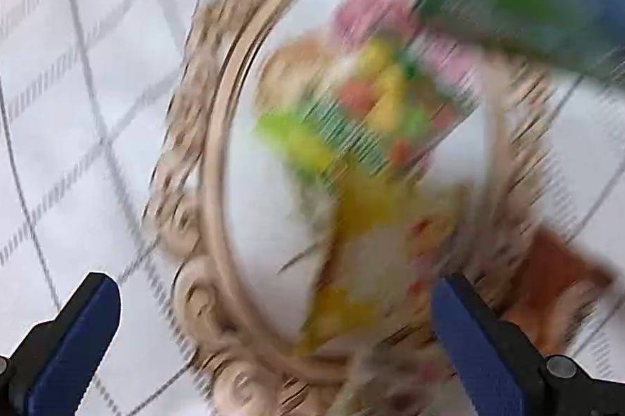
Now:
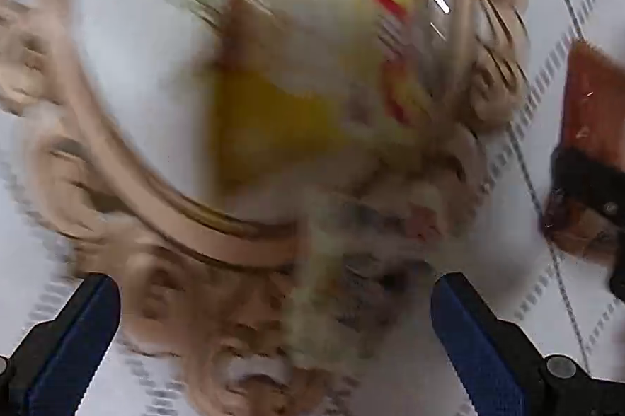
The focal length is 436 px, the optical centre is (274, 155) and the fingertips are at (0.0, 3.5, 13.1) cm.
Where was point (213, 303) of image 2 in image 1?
[282, 398]
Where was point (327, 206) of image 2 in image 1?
[367, 351]
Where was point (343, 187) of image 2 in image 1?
[379, 343]
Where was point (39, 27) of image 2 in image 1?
[195, 200]
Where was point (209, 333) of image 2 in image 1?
out of view
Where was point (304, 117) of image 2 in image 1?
[359, 311]
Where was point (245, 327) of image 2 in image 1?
out of view
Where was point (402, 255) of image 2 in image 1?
[408, 387]
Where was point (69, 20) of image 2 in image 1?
[219, 201]
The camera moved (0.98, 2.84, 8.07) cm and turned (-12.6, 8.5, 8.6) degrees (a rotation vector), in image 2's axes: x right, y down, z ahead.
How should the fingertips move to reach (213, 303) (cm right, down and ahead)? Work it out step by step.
Same point in image 1: (282, 398)
Lens distortion: too large to triangulate
Estimated depth ~ 14.3 cm
Right of the camera ~ -2.1 cm
Down from the camera ~ 5.1 cm
Offset = (right, down, depth) - fingertips = (-2.1, 5.1, 14.3) - (0.0, 3.5, 13.1) = (-2.1, 1.6, 1.2) cm
If I closed now, would that point be between the fingertips? no
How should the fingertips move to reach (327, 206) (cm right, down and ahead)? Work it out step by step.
Same point in image 1: (367, 351)
Lens distortion: too large to triangulate
Estimated depth ~ 13.7 cm
Right of the camera = (x - centre x) * depth / focal length = (327 - 274) * 13.7 / 436 = 1.7 cm
Down from the camera = (y - centre y) * depth / focal length = (206 - 155) * 13.7 / 436 = 1.6 cm
Offset = (right, down, depth) - fingertips = (1.7, 1.6, 13.7) - (0.0, 3.5, 13.1) = (1.7, -1.9, 0.6) cm
If I closed now, would that point be between the fingertips? maybe
